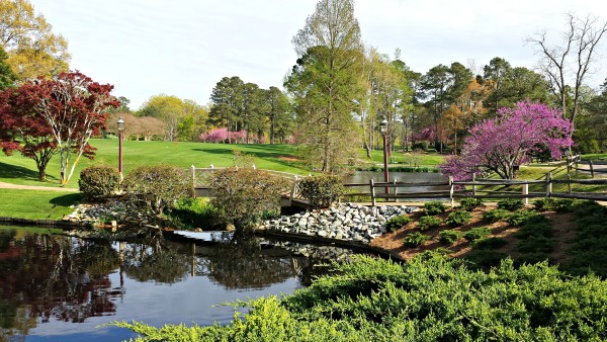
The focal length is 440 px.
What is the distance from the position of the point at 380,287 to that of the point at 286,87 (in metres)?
43.0

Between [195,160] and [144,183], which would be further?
[195,160]

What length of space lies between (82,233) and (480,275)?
18.5 meters

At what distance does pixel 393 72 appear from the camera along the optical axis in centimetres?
6219

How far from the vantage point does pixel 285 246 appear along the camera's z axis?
17.6m

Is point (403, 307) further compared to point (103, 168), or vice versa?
point (103, 168)

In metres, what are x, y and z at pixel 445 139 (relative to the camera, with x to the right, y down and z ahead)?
(23.19, -5.20, 71.00)

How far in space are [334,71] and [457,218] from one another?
988 inches

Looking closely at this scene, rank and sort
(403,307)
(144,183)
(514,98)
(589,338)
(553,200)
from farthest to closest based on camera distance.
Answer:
(514,98) > (144,183) > (553,200) > (403,307) > (589,338)

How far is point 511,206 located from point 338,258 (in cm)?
669

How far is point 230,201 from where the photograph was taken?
19000 millimetres

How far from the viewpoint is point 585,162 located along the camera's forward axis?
89.7 ft

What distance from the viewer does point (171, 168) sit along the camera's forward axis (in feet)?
67.4

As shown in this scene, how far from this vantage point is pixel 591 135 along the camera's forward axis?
180 feet

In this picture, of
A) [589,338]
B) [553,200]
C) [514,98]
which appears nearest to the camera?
[589,338]

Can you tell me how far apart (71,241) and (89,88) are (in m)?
13.7

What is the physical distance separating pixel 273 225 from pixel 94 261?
7.86 meters

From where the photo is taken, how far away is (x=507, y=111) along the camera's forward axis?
2458 centimetres

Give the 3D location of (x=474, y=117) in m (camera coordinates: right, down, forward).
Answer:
(22.69, -7.03, 57.56)

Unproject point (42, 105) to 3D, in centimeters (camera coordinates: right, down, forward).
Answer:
(-1634, -409, 2730)

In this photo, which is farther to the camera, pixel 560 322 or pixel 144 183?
pixel 144 183

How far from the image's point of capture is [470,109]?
61.7 m

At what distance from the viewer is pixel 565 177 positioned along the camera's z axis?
2720 cm
